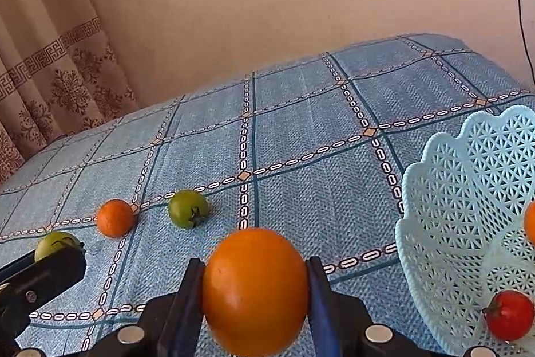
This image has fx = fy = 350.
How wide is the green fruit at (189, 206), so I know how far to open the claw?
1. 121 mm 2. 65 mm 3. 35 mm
3
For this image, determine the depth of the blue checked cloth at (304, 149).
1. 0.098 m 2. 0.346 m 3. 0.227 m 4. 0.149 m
2
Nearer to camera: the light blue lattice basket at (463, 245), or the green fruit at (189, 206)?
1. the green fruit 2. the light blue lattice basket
2
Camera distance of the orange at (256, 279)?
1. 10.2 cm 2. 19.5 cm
1
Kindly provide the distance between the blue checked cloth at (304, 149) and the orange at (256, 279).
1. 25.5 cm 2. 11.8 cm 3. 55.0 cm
1
